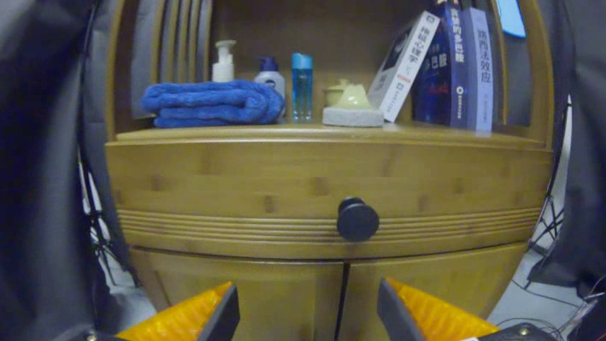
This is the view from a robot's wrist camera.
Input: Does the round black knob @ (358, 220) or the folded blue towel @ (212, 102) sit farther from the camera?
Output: The folded blue towel is more distant.
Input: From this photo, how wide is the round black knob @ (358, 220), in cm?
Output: Just about 3.8 cm.
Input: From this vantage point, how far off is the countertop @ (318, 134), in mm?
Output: Estimated at 261 mm.
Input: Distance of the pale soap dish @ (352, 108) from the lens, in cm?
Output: Around 30.0 cm.
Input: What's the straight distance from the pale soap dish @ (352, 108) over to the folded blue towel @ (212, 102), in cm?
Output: It's about 16.2 cm.
